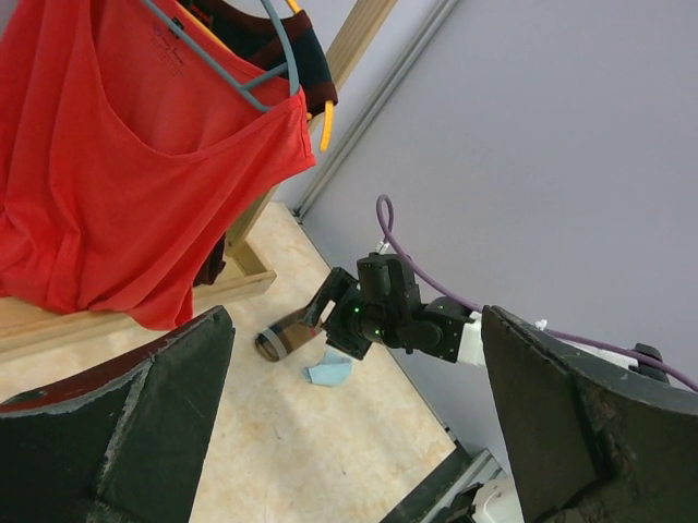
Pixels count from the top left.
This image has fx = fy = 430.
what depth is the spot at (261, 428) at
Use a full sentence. The depth at the spot at (261, 428) is 0.629m.
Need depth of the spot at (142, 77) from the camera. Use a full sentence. The estimated depth of the spot at (142, 77) from the camera is 0.451m.
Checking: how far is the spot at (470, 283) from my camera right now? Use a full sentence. The spot at (470, 283) has a depth from the camera of 0.890m.
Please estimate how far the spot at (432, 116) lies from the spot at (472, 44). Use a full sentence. A string stretched from the spot at (432, 116) to the spot at (472, 44) would measure 0.156m.
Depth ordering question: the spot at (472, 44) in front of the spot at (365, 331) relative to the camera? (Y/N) N
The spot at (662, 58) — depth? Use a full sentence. From the viewpoint of this photo, the spot at (662, 58) is 0.666m away.
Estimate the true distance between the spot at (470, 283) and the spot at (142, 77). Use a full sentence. Measured point to point, the spot at (470, 283) and the spot at (142, 77) are 0.687m apart.
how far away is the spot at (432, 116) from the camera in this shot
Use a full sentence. From the viewpoint of this photo, the spot at (432, 116) is 0.913m away.
